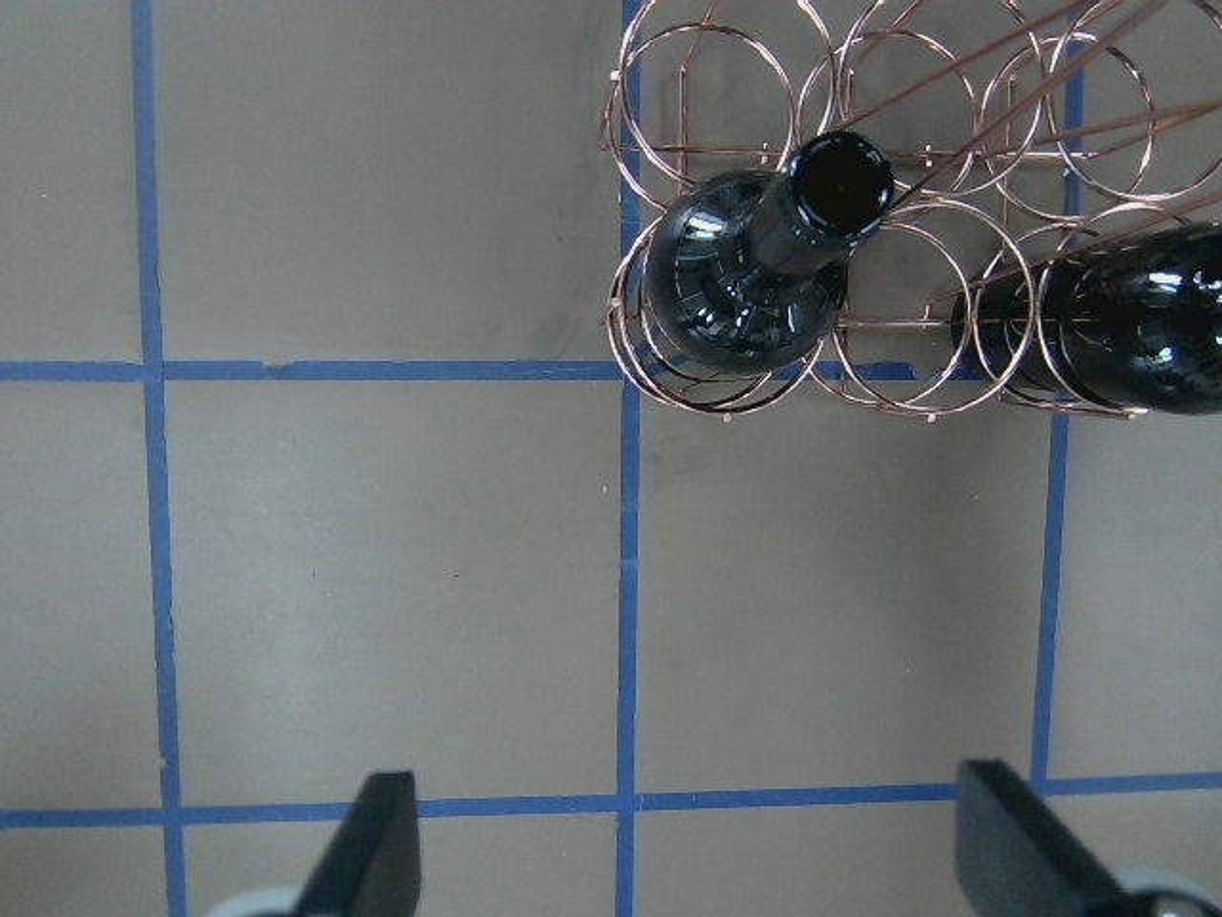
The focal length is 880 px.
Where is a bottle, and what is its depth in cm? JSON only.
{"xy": [749, 253], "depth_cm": 26.7}
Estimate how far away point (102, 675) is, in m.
0.46
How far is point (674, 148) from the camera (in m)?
0.45
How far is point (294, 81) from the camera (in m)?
0.44
